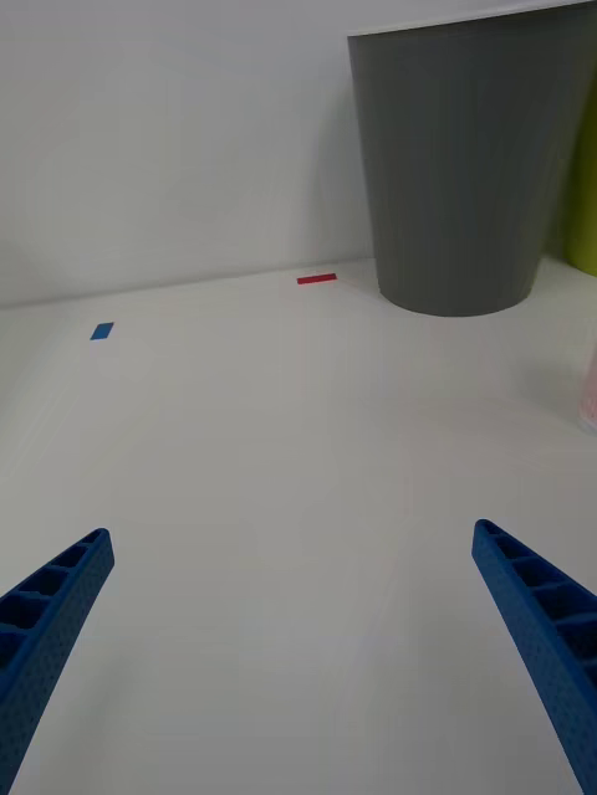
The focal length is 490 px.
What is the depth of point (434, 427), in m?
0.337
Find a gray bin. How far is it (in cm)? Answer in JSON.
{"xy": [463, 162], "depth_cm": 37.3}
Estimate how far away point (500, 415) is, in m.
0.340
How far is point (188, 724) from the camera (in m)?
0.197
